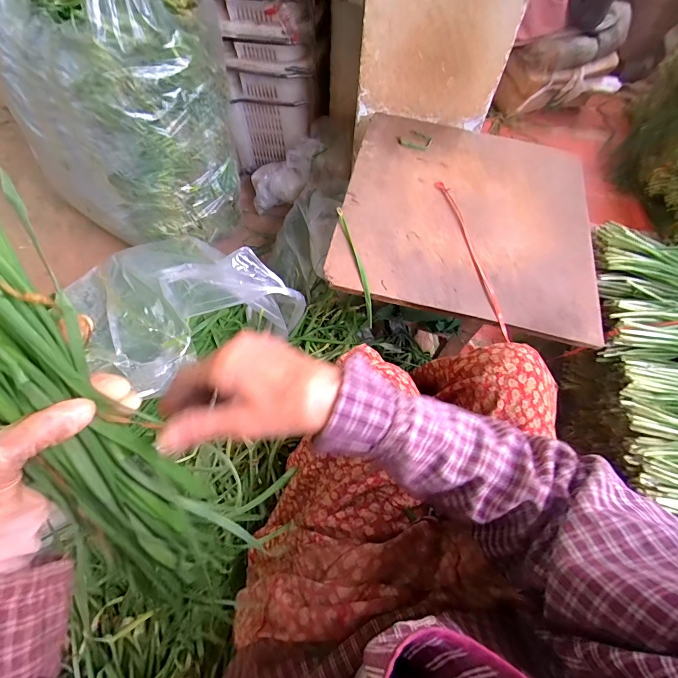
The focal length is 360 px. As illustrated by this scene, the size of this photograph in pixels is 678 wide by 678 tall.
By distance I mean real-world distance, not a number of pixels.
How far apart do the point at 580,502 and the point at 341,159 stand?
1.03 meters

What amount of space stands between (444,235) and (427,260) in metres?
0.07

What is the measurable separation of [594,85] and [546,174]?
1.37m

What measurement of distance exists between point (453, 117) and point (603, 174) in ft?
3.38

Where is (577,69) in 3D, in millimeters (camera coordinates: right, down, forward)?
(956, -1081, 1447)

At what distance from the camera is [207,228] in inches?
38.71

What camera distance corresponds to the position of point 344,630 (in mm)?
343

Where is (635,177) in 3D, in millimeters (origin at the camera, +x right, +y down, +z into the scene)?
(1266, -690, 1542)

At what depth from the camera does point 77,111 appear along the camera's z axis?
0.69 meters

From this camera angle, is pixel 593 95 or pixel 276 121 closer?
pixel 276 121

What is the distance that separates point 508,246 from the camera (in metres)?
0.60

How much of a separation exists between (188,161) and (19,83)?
35.0cm

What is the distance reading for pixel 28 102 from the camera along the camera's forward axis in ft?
2.52

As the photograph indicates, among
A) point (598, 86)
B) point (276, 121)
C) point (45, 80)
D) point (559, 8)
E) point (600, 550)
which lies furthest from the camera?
point (598, 86)

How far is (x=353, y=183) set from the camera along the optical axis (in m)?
0.64

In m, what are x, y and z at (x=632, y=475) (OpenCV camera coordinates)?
(0.447, 0.209, 0.551)

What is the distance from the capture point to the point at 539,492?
257 millimetres

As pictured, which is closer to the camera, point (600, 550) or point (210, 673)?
point (600, 550)

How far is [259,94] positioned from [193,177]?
0.36m

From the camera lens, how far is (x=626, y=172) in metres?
1.58

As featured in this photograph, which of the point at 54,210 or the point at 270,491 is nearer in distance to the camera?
the point at 270,491

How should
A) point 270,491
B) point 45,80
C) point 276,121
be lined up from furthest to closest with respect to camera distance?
point 276,121
point 45,80
point 270,491

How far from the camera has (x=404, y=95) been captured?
0.75m
